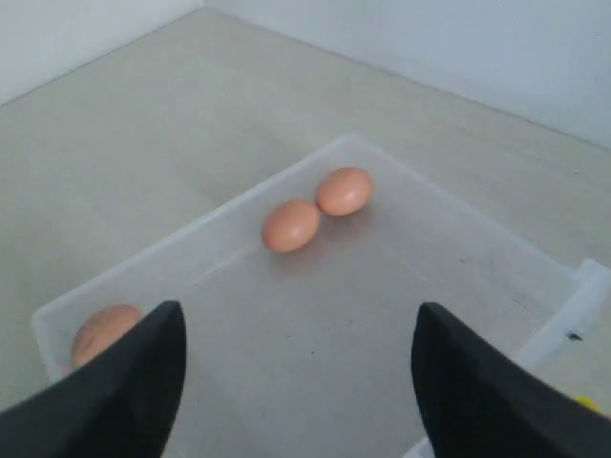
the lone egg located at (100, 332) depth from viewpoint - 34.5 centimeters.
more remote of point (84, 27) and point (248, 168) - Point (84, 27).
point (265, 114) range from camera - 60.2 centimeters.
depth order point (490, 286) vs point (282, 62) - farther - Point (282, 62).
lens-to-point (449, 53) distance - 54.1 centimeters.
point (519, 239) camera depth - 41.8 centimeters.
